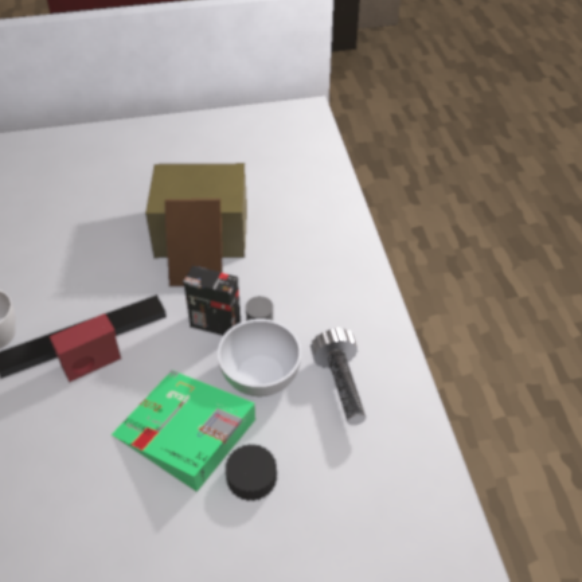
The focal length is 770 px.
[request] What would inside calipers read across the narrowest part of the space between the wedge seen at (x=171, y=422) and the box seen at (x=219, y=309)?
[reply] 0.059 metres
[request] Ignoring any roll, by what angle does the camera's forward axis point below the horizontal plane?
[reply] 49 degrees
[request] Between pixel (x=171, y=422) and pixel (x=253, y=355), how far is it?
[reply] 0.120 metres
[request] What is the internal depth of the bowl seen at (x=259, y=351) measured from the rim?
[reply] 0.039 metres
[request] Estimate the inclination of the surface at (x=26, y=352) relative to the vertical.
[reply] 90 degrees
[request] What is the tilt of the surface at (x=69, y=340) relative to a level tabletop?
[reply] 1 degree
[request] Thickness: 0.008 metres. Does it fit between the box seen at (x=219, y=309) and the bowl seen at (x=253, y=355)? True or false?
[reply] true
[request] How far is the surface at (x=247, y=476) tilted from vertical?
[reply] 90 degrees
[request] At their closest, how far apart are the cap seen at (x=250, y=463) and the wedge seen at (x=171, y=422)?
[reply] 0.009 metres
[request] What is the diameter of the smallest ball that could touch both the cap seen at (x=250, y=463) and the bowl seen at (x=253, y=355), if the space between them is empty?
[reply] 0.053 metres
